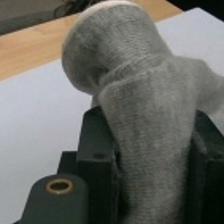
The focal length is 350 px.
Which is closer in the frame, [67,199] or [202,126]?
[67,199]

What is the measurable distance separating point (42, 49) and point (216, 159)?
421 millimetres

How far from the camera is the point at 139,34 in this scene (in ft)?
0.307

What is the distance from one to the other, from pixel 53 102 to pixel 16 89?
0.141ft

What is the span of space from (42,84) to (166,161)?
31.8cm

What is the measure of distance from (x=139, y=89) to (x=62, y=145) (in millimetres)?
253

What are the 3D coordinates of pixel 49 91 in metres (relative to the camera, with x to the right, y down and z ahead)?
(-0.069, -0.022, 0.383)

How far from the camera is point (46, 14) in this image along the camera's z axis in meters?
1.862

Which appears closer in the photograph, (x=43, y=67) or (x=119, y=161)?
(x=119, y=161)

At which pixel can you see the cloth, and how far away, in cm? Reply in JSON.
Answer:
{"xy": [151, 135], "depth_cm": 8.6}

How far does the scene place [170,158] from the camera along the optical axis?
0.087 metres

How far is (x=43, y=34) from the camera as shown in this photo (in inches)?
19.63

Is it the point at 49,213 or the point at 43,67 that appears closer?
the point at 49,213

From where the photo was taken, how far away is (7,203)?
27.6cm

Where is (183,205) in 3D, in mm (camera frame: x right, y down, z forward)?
(19, 24, 89)

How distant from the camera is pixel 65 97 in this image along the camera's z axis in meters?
0.380

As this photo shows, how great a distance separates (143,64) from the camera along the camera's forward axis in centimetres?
9.0

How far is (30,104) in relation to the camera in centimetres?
36.3
